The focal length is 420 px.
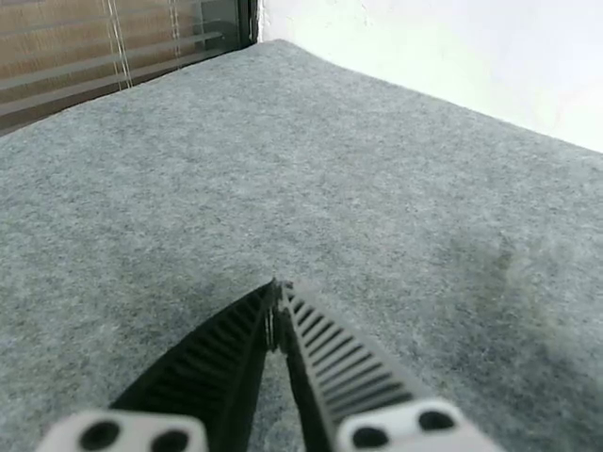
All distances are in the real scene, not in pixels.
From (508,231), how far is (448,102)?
7.96 inches

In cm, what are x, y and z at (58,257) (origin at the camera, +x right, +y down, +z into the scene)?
(-15.0, 1.9, 26.3)

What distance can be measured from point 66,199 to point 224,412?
0.277 m

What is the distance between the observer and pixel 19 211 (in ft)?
0.961

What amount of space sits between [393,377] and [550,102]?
1.309 feet

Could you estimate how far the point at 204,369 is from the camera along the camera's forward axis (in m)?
0.094

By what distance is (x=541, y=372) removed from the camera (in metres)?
0.218

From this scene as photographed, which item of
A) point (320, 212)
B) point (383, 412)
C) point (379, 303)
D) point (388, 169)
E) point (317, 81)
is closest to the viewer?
point (383, 412)

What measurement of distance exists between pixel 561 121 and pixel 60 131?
453mm

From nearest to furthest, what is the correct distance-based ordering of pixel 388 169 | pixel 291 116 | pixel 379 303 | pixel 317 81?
pixel 379 303 < pixel 388 169 < pixel 291 116 < pixel 317 81

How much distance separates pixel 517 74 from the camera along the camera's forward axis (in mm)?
401

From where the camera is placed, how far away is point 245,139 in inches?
14.81

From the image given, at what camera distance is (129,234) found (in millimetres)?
281

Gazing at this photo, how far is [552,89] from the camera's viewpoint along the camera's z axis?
39.0 cm

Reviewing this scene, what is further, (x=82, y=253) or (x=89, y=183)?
(x=89, y=183)

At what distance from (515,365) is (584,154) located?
255mm

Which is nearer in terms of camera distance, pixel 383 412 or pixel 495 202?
pixel 383 412

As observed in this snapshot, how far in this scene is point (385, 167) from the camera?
1.161ft

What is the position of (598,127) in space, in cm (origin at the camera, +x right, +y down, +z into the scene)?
(26.6, -8.9, 38.2)

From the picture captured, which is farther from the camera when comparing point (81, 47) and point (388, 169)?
point (81, 47)

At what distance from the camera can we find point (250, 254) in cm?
27.2

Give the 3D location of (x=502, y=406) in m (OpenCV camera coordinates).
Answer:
(0.096, 0.085, 0.203)

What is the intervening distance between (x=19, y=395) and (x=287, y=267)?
5.88 inches
